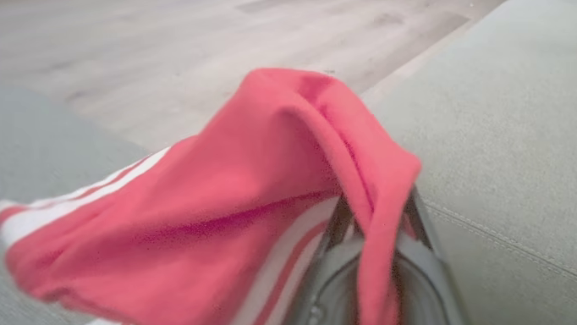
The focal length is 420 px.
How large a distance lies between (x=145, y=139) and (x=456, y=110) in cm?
72.9

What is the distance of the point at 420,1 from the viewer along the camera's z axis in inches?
81.96

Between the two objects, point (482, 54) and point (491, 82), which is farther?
point (482, 54)

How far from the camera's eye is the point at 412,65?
1442 millimetres

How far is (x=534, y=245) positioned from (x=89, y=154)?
40.2cm

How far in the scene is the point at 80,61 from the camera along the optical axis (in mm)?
1268

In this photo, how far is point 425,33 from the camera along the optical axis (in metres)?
1.72

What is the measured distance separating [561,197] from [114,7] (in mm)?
1604

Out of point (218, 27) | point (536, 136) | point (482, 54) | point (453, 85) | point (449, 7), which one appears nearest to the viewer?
point (536, 136)

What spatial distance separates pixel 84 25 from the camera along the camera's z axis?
1.46 meters

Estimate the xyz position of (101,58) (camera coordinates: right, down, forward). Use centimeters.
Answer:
(-51.6, -29.3, 129.3)

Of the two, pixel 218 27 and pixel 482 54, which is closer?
pixel 482 54

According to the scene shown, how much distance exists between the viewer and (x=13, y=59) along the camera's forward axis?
1.25m

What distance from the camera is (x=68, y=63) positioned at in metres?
1.25

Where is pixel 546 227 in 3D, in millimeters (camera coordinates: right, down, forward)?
(247, 64, 364)

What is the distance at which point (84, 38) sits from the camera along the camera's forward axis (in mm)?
1377

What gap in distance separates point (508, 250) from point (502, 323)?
0.241 ft

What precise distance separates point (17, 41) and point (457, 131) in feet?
4.39

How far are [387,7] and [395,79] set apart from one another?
782mm

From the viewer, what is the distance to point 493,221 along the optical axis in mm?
380

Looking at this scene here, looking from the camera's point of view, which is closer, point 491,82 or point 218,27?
point 491,82

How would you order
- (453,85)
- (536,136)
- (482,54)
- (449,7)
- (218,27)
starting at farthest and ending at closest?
(449,7)
(218,27)
(482,54)
(453,85)
(536,136)

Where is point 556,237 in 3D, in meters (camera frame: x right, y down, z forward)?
(0.253, 0.072, 0.357)
